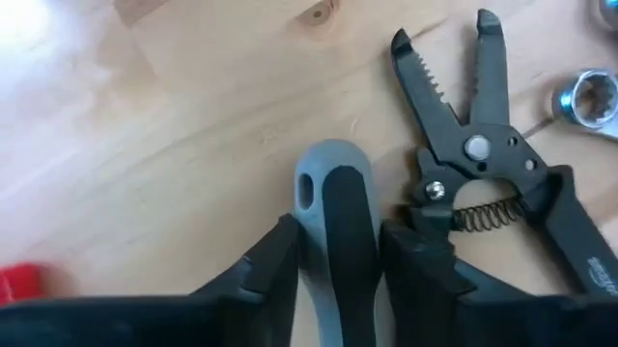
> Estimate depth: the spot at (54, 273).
Looks like 10.2 cm.
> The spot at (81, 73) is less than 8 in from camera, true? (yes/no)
Yes.
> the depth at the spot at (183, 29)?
It's 9.3 cm away.
